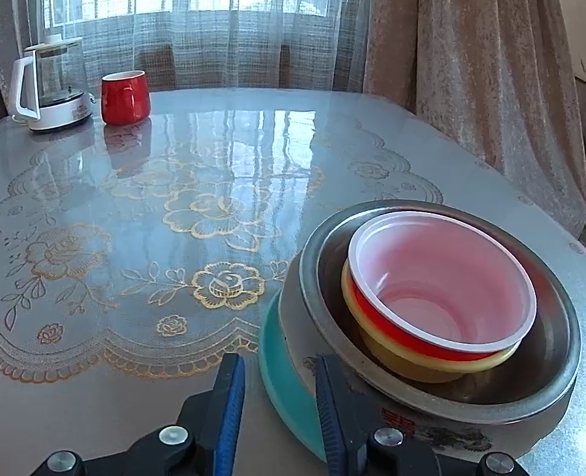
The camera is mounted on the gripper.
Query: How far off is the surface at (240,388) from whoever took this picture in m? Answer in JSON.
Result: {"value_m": 0.100}
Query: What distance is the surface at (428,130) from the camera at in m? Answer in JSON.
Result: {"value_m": 0.720}
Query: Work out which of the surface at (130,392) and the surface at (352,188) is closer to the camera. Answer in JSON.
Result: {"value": "surface at (130,392)"}
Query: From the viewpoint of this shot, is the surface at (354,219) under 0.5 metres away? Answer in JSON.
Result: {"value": true}
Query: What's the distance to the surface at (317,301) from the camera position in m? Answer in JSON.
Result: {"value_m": 0.176}
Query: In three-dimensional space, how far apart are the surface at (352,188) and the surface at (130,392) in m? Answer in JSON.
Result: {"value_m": 0.339}
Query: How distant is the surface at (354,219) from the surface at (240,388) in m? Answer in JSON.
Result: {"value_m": 0.157}
